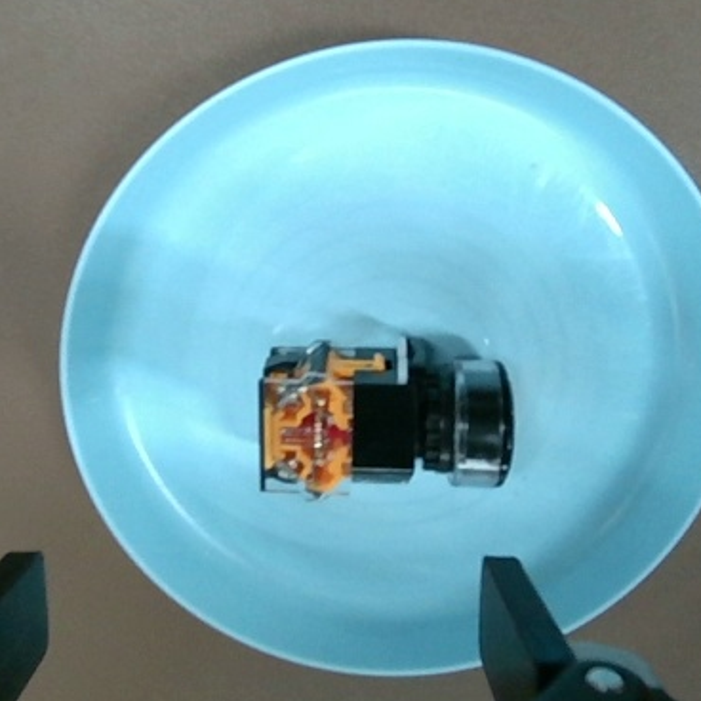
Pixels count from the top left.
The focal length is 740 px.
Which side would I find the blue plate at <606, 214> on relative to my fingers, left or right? Right.
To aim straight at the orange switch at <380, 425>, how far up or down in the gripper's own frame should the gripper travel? Up 3.1cm.
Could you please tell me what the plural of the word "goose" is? The plural of "goose" is "geese".
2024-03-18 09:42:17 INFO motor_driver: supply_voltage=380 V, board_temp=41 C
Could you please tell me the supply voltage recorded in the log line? 380 V
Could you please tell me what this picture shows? It shows a black and orange electrical part, which looks like a push-button switch, lying on a light blue plate on a brown surface, with dark gripper fingers at the bottom edge.
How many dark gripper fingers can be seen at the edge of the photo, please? Two fingers.
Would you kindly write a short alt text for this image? A black and orange switch-like component rests on a round, light blue plate.
